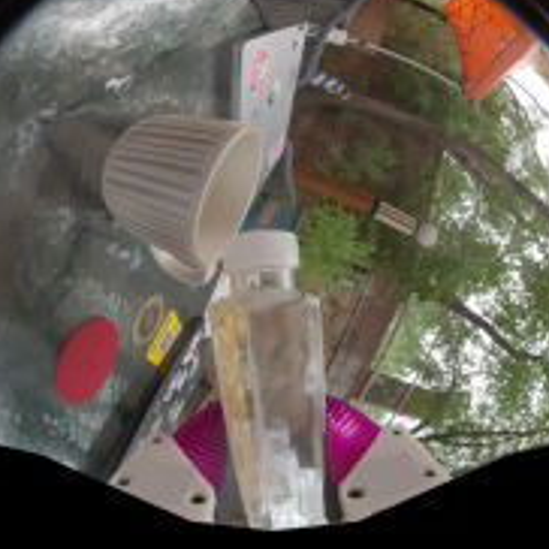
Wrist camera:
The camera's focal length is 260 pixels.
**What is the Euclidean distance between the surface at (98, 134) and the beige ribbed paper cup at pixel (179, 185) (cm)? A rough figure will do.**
8 cm.

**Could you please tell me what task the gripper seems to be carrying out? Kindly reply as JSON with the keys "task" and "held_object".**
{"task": "holding a bottle near the mouth of a cup", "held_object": "clear bottle with a white cap"}

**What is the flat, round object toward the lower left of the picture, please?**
A red disc, like a coaster

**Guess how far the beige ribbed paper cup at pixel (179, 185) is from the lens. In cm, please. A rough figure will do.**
12 cm.

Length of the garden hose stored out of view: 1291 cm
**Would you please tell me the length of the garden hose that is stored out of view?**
1291 cm

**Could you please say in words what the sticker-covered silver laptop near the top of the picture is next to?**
The silver laptop is next to the ribbed cup.

